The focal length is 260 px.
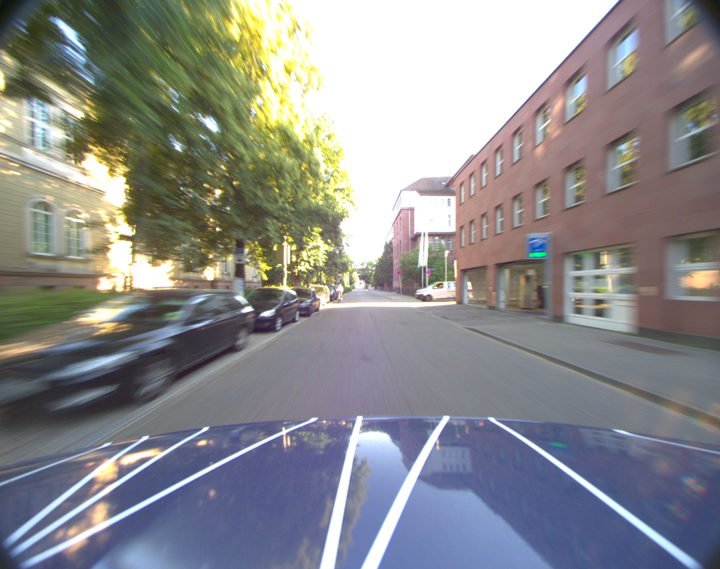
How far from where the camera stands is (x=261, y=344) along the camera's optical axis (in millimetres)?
7530

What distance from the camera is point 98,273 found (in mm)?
18489

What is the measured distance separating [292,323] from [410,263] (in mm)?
26480

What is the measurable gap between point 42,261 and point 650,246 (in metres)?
27.5

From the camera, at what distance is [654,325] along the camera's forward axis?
6.32 metres

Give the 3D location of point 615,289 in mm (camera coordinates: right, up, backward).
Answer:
(7490, -153, -7520)

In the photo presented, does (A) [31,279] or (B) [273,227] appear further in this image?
(A) [31,279]

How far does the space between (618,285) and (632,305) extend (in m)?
0.72

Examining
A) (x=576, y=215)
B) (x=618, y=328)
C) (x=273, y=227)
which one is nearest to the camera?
(x=618, y=328)

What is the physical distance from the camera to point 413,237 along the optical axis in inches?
1664

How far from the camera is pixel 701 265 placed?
19.4 ft

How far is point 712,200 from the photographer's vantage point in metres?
5.33

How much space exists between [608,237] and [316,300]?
39.8 ft

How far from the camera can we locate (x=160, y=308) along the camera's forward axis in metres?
4.41

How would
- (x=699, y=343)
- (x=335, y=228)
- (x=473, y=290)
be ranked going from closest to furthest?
(x=699, y=343) → (x=335, y=228) → (x=473, y=290)

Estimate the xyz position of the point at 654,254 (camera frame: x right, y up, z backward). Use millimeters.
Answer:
(7277, 742, -6348)

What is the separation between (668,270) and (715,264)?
689 mm

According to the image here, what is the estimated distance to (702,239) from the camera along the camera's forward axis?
5.62 meters

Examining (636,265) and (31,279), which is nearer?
(636,265)

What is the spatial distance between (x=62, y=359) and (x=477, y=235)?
1688 centimetres

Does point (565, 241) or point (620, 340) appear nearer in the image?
point (620, 340)

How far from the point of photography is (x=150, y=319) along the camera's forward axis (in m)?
5.09

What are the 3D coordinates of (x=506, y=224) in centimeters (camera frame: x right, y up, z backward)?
(714, 290, -1250)
